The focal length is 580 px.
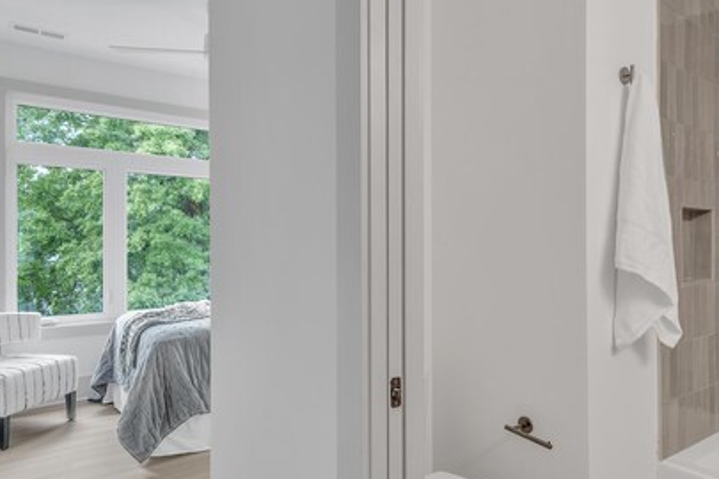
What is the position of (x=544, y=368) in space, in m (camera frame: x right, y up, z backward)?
(0.59, -0.41, -1.81)

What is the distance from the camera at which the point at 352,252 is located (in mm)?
1036

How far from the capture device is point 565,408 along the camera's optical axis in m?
1.75

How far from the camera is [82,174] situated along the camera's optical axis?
4525 mm

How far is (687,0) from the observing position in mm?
2066

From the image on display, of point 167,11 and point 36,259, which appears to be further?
point 36,259

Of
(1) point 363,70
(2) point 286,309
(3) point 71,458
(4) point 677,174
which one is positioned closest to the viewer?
(1) point 363,70

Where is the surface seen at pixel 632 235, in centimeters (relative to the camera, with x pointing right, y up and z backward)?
(82, 1, -170)

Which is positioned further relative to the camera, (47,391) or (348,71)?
(47,391)

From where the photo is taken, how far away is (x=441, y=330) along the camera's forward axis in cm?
219

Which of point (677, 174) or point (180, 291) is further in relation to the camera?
point (180, 291)

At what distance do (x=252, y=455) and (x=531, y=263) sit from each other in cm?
103

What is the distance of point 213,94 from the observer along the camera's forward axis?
176cm

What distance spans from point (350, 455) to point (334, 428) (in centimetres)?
8

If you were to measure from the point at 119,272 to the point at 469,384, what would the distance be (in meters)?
3.50

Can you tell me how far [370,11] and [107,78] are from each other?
164 inches

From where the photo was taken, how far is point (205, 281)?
17.3ft

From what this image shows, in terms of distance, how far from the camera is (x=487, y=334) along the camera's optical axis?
6.62 ft

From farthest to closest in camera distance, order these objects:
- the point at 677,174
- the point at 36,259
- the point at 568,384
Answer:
the point at 36,259 → the point at 677,174 → the point at 568,384

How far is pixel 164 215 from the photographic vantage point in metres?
4.97

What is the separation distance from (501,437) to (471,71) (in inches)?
50.5

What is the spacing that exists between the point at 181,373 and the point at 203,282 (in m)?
2.13

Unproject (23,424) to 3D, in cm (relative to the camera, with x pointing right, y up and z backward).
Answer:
(-215, -119, -377)
